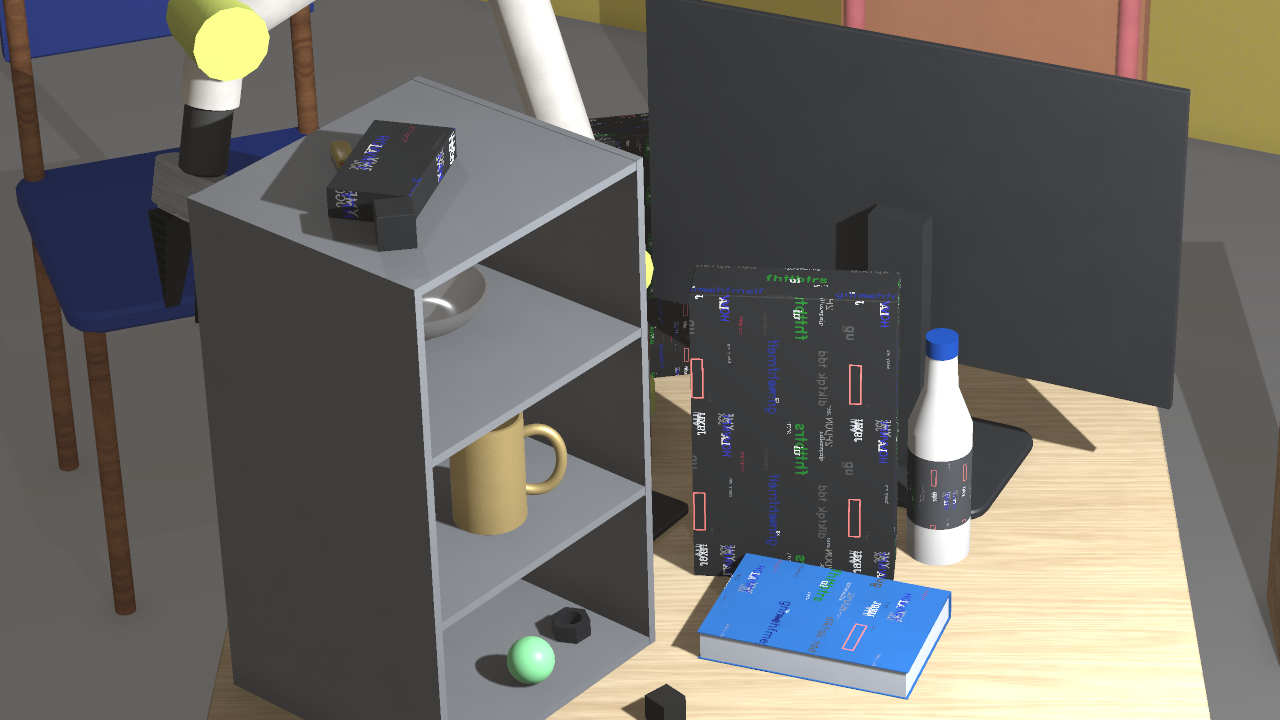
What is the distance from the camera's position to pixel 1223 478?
203.81 inches

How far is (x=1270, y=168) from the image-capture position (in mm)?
5956

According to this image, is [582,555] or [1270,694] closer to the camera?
[582,555]

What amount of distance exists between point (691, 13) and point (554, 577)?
0.55 m

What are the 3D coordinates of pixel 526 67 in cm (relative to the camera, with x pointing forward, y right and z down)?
(350.5, -10.6, -27.3)

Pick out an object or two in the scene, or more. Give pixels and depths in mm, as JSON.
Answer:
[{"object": "ball", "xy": [530, 660], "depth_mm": 3317}, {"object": "box", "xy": [794, 417], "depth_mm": 3400}]

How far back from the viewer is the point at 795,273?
11.070ft

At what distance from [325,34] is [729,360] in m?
3.19

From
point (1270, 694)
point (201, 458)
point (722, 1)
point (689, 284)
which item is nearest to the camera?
point (689, 284)

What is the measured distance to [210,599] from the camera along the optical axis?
4979mm

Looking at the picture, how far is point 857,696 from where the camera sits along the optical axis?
10.926 ft

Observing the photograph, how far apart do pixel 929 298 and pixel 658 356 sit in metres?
0.36

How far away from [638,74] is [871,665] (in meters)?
3.08

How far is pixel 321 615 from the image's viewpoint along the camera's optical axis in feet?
10.62

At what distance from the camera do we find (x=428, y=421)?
3.04 m

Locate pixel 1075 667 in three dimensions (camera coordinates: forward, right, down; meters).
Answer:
(3.360, 0.390, 0.276)

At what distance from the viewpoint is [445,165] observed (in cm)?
313.7

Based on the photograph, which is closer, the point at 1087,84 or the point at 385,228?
the point at 385,228
